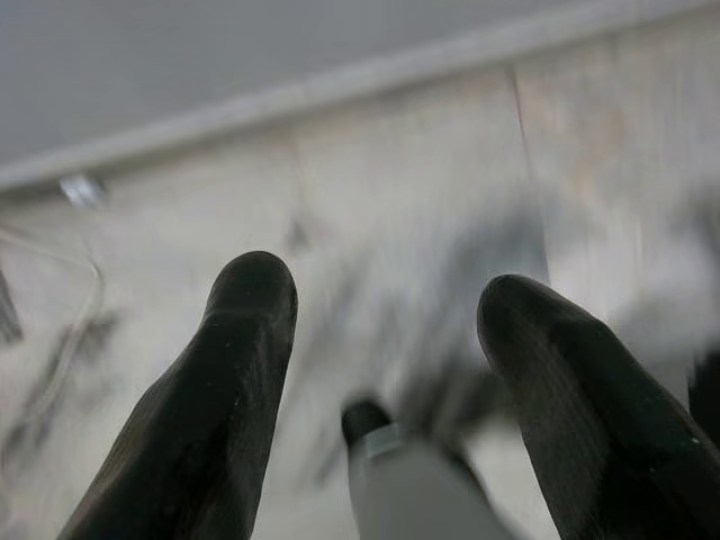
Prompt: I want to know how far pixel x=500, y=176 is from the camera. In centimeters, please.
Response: The depth is 69.1 cm.

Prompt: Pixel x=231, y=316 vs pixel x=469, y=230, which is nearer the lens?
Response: Pixel x=231, y=316 is the nearer one.

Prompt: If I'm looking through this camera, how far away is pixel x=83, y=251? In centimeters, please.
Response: 65.5 cm or so.

